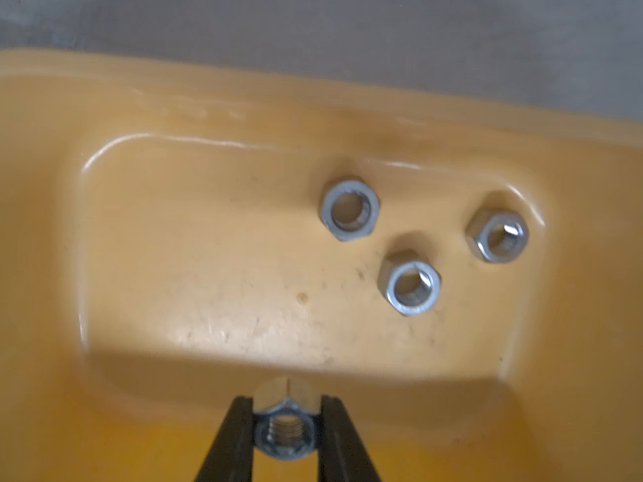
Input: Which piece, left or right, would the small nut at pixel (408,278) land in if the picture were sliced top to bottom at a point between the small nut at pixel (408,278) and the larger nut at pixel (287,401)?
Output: right
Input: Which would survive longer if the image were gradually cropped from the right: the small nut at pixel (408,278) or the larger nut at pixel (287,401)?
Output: the larger nut
